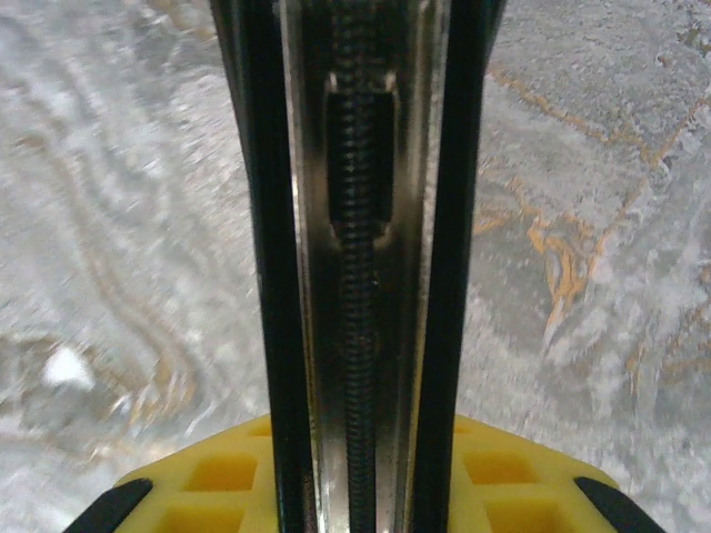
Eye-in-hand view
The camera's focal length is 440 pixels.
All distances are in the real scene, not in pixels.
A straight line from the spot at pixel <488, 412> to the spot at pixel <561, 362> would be 0.03 metres long.
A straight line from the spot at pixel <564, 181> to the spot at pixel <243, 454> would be 0.14 metres long.
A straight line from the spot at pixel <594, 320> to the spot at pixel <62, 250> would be 0.20 metres long.
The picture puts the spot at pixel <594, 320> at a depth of 0.15 metres.
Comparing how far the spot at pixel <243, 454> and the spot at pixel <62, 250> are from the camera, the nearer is the spot at pixel <243, 454>.
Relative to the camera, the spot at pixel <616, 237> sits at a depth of 0.15 metres.
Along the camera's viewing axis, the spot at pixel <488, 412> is 0.16 metres out.
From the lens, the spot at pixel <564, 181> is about 0.15 metres away.
